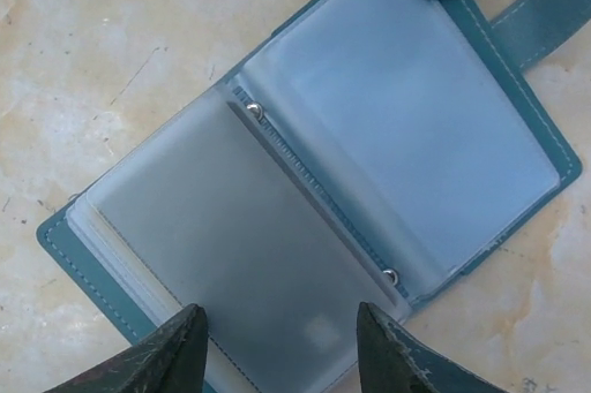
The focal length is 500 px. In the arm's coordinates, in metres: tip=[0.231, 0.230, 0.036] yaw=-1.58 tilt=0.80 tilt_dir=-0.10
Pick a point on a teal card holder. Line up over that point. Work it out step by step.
Teal card holder: pixel (343, 176)
Where the gripper would land: (279, 309)
Offset right in the image ≈ 0.021 m
Offset up in the image ≈ 0.042 m
Image right, in the arm's axes = (cos(yaw), sin(yaw)) = (cos(-1.58), sin(-1.58)) = (-0.009, -1.000)
Image up, in the arm's axes = (-sin(yaw), cos(yaw)) = (1.000, -0.009)
Move = offset right × image right + offset up × image up = 0.021 × (-0.009, -1.000) + 0.042 × (1.000, -0.009) = (0.042, -0.021) m
Goal = tip + move = (0.231, 0.230) + (0.042, -0.021) = (0.273, 0.209) m
Length of the move = √(0.042² + (-0.021)²) = 0.047 m
Already lined up (within 0.02 m)? 0.047 ≥ 0.02, so no
